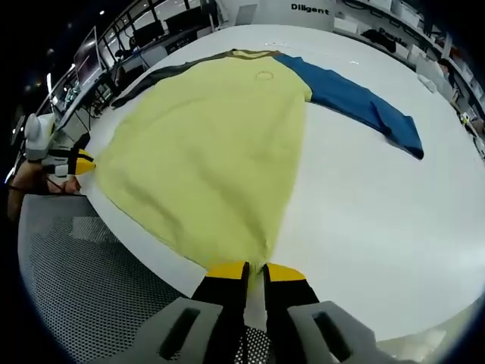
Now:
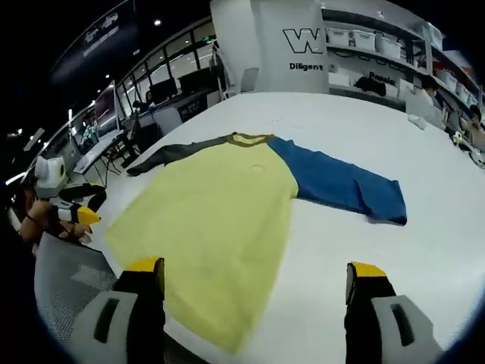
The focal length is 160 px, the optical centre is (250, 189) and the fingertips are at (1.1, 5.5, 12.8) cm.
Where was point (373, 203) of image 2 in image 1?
[392, 126]
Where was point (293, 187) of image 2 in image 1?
[306, 91]
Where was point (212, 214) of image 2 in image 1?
[212, 117]
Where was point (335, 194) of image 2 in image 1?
[352, 107]
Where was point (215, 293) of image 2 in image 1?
[217, 206]
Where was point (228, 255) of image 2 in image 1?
[236, 155]
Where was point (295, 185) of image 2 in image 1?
[308, 90]
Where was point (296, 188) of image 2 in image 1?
[310, 92]
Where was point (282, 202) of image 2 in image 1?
[295, 103]
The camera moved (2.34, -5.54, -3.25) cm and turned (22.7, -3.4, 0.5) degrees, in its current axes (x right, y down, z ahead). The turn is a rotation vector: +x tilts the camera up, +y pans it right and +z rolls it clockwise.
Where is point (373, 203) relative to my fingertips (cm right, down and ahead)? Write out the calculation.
Same point in image 1: (392, 126)
Lens distortion: too large to triangulate
Depth ≈ 19.9 cm
Right of the camera ≈ 19.6 cm
Down from the camera ≈ 2.2 cm
From the fingertips = (right, down, depth) − fingertips = (19.6, 2.2, 19.9) − (1.1, 5.5, 12.8) = (18.5, -3.3, 7.1) cm
Between the fingers? no
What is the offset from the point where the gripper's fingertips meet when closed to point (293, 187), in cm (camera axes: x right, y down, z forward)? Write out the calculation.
Same point in image 1: (306, 91)
Lens distortion: too large to triangulate
Depth ≈ 25.5 cm
Right of the camera = (x − centre x) × depth ÷ focal length = (293 − 250) × 25.5 ÷ 160 = 6.9 cm
Down from the camera = (y − centre y) × depth ÷ focal length = (187 − 189) × 25.5 ÷ 160 = -0.3 cm
From the fingertips = (right, down, depth) − fingertips = (6.9, -0.3, 25.5) − (1.1, 5.5, 12.8) = (5.8, -5.8, 12.7) cm
Between the fingers? no
